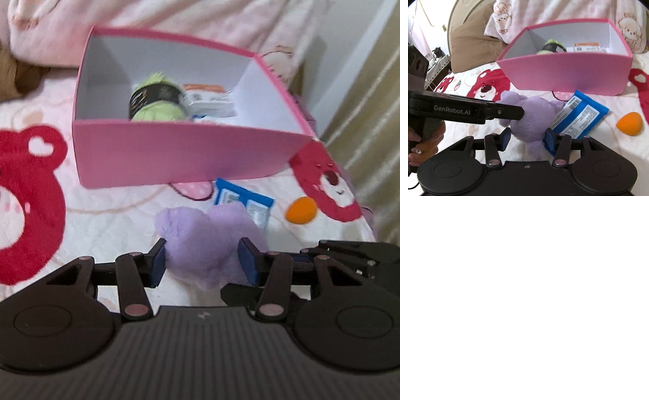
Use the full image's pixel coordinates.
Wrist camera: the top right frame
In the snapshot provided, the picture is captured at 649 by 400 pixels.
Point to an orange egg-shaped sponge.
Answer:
(629, 125)

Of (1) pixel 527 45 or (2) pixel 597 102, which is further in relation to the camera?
(1) pixel 527 45

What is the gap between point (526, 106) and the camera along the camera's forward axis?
0.421 ft

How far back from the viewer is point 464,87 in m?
0.481

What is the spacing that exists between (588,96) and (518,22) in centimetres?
34.9

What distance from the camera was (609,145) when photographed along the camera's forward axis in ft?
0.452

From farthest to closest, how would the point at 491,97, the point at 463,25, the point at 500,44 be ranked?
the point at 463,25 > the point at 500,44 > the point at 491,97

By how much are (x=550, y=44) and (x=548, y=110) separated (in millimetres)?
201

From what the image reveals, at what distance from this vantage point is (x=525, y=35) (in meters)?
0.327

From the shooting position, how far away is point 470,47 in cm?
50.7

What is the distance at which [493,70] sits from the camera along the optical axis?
17.74 inches

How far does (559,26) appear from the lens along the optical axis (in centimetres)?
27.8

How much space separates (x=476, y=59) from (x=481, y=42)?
3.91 inches

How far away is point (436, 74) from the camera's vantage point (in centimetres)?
100.7

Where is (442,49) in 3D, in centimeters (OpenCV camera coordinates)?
(-116.0, -77.0, 105.9)

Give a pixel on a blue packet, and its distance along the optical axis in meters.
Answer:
(578, 119), 0.179 meters

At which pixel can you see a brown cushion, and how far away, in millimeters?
(472, 44), 487 millimeters

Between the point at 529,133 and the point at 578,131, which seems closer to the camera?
the point at 529,133

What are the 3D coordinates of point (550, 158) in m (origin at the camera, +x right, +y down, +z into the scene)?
(0.036, 0.082, 0.158)

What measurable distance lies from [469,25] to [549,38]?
1.564ft
